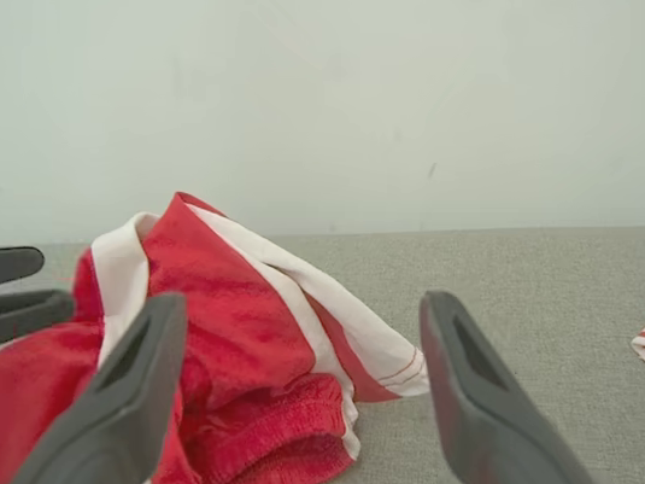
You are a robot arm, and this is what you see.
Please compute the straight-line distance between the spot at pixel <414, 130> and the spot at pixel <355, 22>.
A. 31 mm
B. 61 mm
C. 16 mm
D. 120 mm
D
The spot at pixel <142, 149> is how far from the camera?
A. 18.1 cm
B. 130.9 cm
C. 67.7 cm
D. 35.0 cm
C
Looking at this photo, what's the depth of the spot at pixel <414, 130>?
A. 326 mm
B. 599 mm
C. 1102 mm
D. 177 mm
B
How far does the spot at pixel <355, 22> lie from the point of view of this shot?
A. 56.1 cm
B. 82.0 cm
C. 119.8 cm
A
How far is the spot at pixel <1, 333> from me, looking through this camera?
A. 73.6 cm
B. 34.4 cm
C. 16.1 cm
C
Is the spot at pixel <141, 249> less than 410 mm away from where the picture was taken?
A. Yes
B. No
A
